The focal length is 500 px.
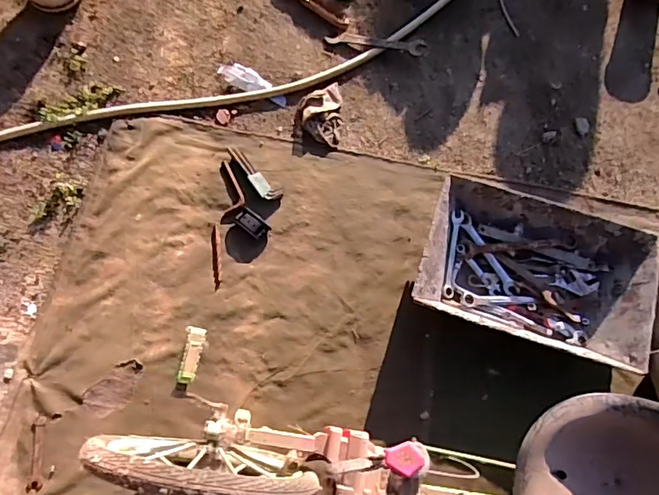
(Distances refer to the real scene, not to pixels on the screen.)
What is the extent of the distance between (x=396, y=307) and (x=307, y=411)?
0.948 feet

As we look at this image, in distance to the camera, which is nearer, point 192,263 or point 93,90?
point 192,263

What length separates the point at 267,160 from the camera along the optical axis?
1193 millimetres

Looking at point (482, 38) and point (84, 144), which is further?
point (482, 38)

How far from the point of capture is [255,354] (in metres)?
1.052

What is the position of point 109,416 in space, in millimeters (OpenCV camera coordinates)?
(-442, 341, 1010)

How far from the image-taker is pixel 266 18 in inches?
51.74

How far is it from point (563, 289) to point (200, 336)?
0.779m

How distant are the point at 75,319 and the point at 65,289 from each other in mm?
73

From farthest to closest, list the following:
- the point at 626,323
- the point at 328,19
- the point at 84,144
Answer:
the point at 328,19
the point at 84,144
the point at 626,323

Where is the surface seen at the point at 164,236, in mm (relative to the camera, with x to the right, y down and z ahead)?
(-369, -25, 1121)

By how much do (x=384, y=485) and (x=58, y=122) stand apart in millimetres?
1067

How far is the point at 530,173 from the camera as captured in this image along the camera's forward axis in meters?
1.225

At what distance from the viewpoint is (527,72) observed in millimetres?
1314

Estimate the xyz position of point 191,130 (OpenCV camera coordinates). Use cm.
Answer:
(-33.0, -28.0, 119.9)

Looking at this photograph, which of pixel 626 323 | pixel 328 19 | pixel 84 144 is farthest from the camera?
pixel 328 19

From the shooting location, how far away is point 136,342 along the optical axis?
1041 millimetres

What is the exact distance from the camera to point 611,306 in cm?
104.6

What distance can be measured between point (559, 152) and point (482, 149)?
0.190 m

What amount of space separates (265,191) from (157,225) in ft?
0.830

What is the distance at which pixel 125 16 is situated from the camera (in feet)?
4.202

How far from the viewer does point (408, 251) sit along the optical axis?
1.140 meters

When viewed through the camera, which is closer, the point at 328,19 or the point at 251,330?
the point at 251,330
